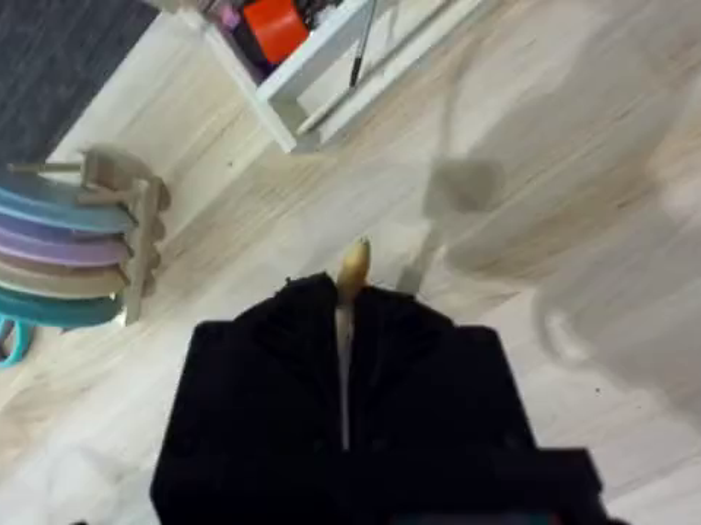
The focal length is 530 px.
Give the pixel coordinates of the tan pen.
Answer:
(345, 336)

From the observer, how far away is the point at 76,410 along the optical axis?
50.7cm

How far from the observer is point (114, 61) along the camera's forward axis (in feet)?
4.976

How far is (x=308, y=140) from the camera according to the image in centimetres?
34.0

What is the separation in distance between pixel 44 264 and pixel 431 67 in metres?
0.279

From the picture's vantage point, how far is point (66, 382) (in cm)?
50.5

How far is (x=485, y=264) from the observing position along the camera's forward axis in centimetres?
33.7

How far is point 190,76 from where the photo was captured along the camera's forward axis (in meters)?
0.393

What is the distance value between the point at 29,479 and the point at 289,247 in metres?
0.409

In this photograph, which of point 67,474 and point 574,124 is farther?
point 67,474

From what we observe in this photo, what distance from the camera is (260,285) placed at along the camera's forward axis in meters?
0.403

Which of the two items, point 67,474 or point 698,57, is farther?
point 67,474

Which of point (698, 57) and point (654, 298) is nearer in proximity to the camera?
point (698, 57)

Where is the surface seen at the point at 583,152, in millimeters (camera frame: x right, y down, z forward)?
(132, -63, 305)

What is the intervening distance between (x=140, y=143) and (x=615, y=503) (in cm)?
42.0

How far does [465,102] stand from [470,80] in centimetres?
1.3

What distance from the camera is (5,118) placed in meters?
1.716

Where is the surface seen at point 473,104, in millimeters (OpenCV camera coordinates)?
(74, -96, 322)
